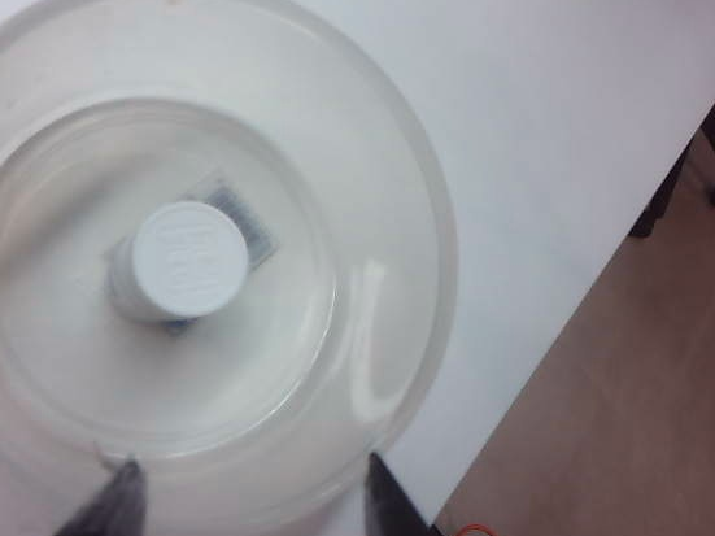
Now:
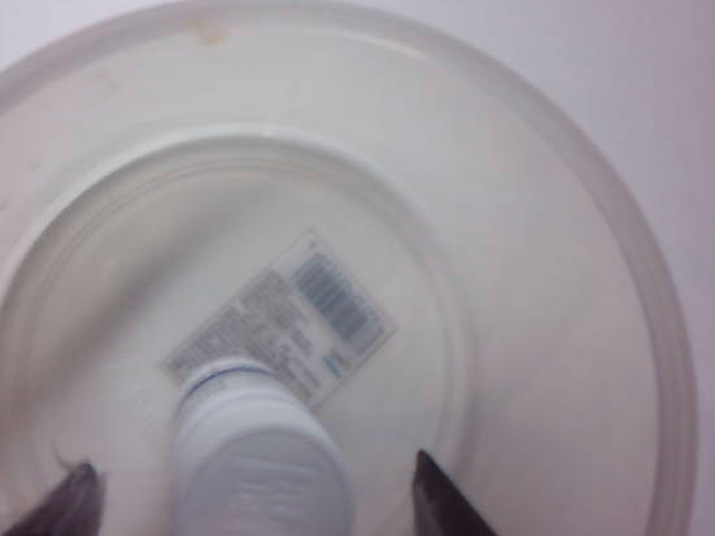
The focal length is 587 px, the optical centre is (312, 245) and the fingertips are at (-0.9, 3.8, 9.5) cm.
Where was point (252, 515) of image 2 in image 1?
[184, 262]
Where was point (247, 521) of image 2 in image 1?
[182, 266]
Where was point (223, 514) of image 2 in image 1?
[165, 266]
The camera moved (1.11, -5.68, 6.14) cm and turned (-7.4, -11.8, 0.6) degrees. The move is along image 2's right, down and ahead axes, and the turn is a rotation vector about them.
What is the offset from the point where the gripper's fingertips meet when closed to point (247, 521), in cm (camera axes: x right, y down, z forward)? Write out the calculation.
Same point in image 1: (182, 266)
Lens distortion: small
Without the rotation = (182, 266) rotated by (7.4, 11.8, -0.6) degrees = (305, 191)
Disparity in y = 191 − 521 = -330 px
Pixels from centre = 191 − 245 = -54 px
Depth = (focal length × move down − pixels from centre × move ahead) ÷ disparity = (587 × (-5.68) − (-54) × 6.14) ÷ (-330) = (-3334.16 − (-331.56)) ÷ (-330) = -3002.6 ÷ (-330) = 9.1 cm
Right of the camera = (x − centre x) × depth ÷ focal length = (247 − 312) × 9.1 ÷ 587 = -1.0 cm
Down from the camera = (y − centre y) × depth ÷ focal length = (521 − 245) × 9.1 ÷ 587 = 4.3 cm
Offset = (right, down, depth) − fingertips = (-1.0, 4.3, 9.1) − (-0.9, 3.8, 9.5) = (-0.1, 0.5, -0.4) cm
Would the fingertips close on that exact spot? yes
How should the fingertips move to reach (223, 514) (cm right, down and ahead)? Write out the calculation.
Same point in image 1: (165, 266)
Lens distortion: small
Without the rotation = (165, 266) rotated by (7.4, 11.8, -0.6) degrees = (289, 191)
Disparity in y = 191 − 514 = -323 px
Pixels from centre = 191 − 245 = -54 px
Depth = (focal length × move down − pixels from centre × move ahead) ÷ disparity = (587 × (-5.68) − (-54) × 6.14) ÷ (-323) = (-3334.16 − (-331.56)) ÷ (-323) = -3002.6 ÷ (-323) = 9.3 cm
Right of the camera = (x − centre x) × depth ÷ focal length = (223 − 312) × 9.3 ÷ 587 = -1.4 cm
Down from the camera = (y − centre y) × depth ÷ focal length = (514 − 245) × 9.3 ÷ 587 = 4.3 cm
Offset = (right, down, depth) − fingertips = (-1.4, 4.3, 9.3) − (-0.9, 3.8, 9.5) = (-0.5, 0.5, -0.2) cm
Would the fingertips close on that exact spot? yes
